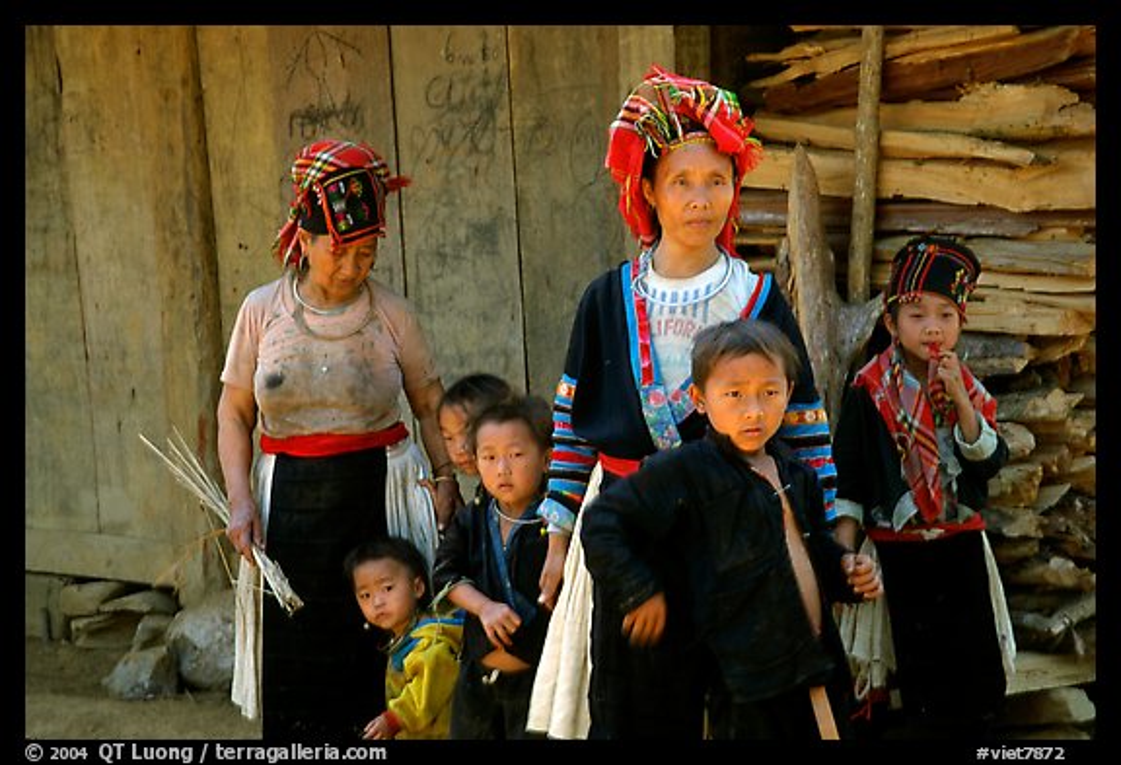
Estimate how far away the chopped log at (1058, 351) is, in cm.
478.1
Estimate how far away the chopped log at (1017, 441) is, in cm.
464.1
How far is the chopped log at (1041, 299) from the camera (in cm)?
469.9
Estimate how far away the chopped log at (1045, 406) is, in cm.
470.3
